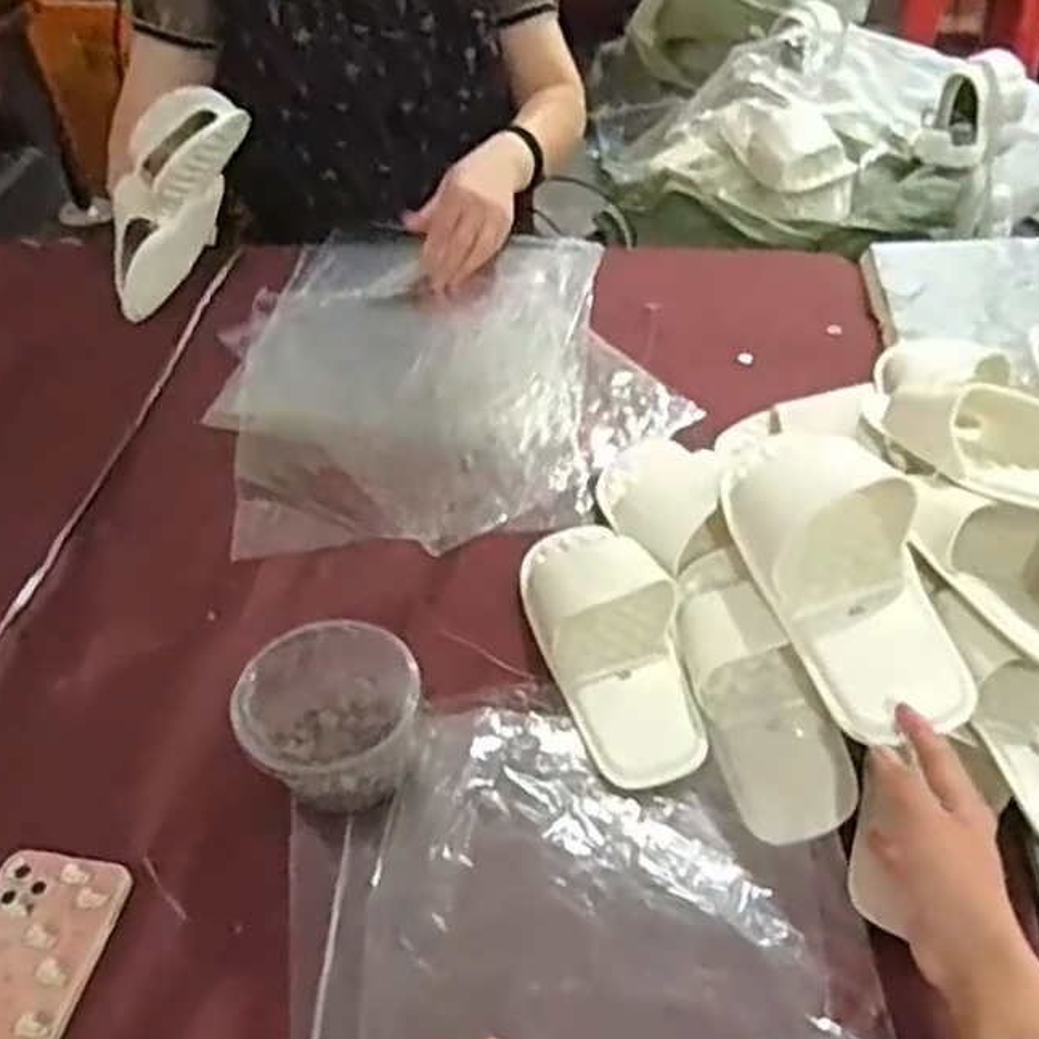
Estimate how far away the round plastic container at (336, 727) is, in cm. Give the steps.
Opposite edges: (228, 715), (420, 715)
Physical span parallel to the image plane ≈ 12.7 cm
Span in pixels = 420 − 228 = 192 px
Focal length ≈ 1000 px
Depth = focal length × physical span / span in pixels = 1000 × 12.7 / 192 = 66.1 cm
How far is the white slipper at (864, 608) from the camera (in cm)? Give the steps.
Opposite edges: (792, 431), (891, 745)
Physical span parallel to the image plane ≈ 21.6 cm
Span in pixels = √((891 − 792)² + (745 − 431)²) = 329 px
Depth = focal length × physical span / span in pixels = 1000 × 21.6 / 329 = 65.7 cm
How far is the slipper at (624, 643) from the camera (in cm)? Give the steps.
Opposite edges: (569, 527), (671, 783)
Physical span parallel to the image plane ≈ 20.0 cm
Span in pixels = √((671 − 569)² + (783 − 527)²) = 276 px
Depth = focal length × physical span / span in pixels = 1000 × 20.0 / 276 = 72.5 cm
